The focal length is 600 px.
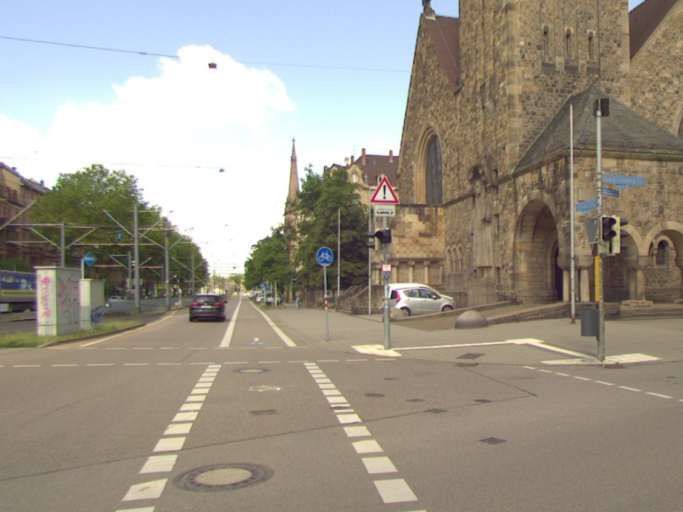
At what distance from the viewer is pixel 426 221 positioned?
39.0 meters

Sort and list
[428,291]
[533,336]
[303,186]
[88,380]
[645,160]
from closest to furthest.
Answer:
[88,380] → [533,336] → [645,160] → [428,291] → [303,186]

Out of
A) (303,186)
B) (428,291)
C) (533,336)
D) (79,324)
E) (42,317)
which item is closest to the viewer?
(533,336)

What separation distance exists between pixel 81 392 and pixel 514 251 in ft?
75.7

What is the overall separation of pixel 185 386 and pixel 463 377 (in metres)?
4.67

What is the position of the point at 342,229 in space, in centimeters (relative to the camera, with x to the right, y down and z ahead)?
(20, -215, 5245)

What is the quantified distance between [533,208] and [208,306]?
1726 centimetres

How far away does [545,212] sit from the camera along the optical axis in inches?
1127

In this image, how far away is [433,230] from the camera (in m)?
39.0

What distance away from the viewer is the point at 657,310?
73.9 ft

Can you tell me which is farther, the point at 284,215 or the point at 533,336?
the point at 284,215

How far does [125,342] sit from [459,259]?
22.7 m

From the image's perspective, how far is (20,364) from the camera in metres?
13.2

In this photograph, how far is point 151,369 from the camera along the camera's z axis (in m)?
12.3

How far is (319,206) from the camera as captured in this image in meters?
54.5

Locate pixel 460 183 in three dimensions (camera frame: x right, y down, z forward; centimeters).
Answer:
(730, -425, 3610)

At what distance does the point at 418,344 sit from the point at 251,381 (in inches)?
291

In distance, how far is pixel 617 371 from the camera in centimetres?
1093

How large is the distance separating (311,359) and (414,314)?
16.9m

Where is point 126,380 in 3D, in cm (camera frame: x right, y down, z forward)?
(-368, 208, 1090)

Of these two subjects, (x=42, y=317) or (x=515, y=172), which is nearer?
(x=42, y=317)

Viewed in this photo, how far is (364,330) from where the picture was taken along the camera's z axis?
23214mm

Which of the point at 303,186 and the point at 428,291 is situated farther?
the point at 303,186
